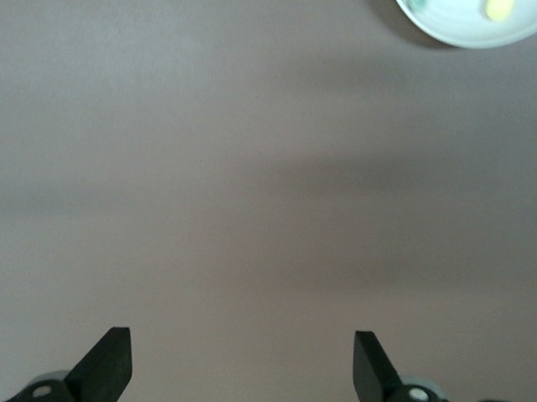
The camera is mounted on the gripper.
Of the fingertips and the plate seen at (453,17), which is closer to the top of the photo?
the plate seen at (453,17)
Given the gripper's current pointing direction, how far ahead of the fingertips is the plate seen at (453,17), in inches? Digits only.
8.1
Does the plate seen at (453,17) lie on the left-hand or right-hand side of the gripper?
right
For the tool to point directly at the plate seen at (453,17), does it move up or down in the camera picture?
up
